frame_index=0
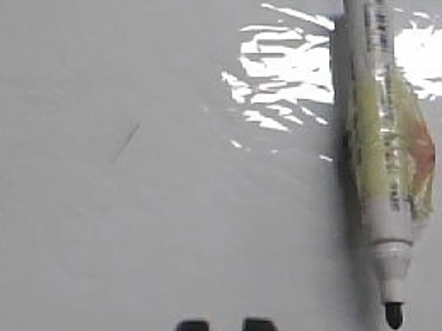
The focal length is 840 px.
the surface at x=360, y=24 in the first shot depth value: 28.4 cm
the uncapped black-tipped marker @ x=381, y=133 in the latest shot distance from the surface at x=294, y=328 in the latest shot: 6.8 cm
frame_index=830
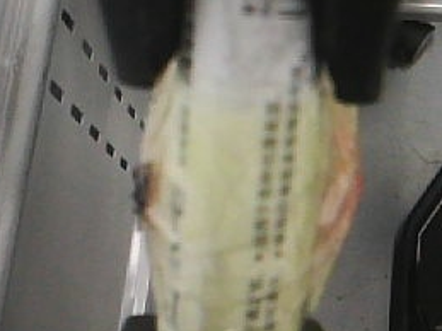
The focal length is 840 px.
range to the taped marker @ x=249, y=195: 8.2 cm
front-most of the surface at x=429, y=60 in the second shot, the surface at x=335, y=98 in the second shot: the surface at x=335, y=98 in the second shot
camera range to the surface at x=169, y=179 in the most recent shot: 8.5 cm
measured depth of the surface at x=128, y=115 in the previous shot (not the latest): 29.8 cm
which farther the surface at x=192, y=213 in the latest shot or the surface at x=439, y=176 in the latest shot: the surface at x=439, y=176 in the latest shot
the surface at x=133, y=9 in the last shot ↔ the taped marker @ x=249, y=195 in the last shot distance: 2.1 cm
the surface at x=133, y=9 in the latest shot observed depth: 7.5 cm
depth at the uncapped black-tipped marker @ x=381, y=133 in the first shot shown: 26.8 cm
